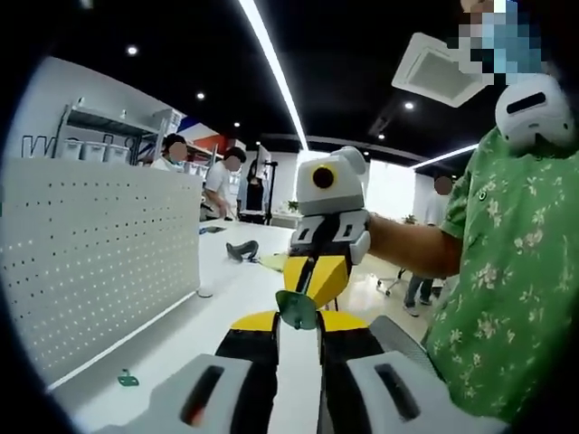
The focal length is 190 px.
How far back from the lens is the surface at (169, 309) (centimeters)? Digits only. 40.8
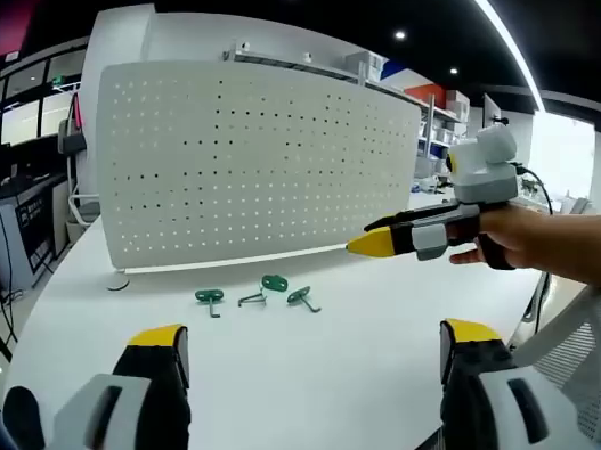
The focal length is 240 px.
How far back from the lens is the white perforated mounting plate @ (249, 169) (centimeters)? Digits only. 40.9
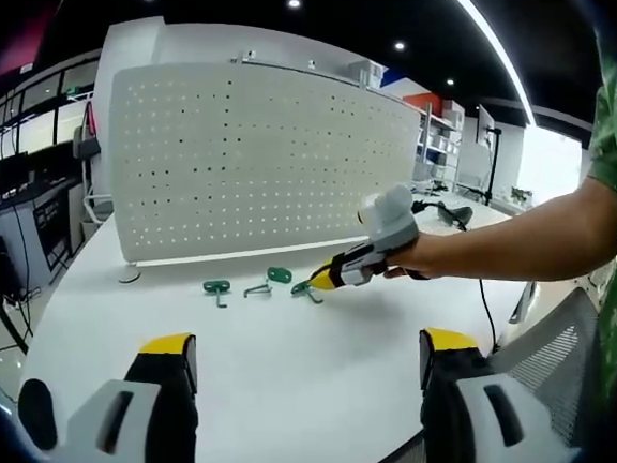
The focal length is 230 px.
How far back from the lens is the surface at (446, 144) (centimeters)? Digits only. 354.8
